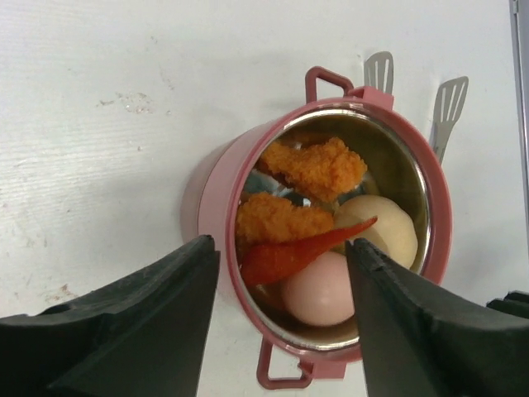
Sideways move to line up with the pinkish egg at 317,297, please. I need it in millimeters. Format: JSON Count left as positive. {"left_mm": -18}
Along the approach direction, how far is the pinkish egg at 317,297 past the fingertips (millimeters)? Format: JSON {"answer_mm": 8}
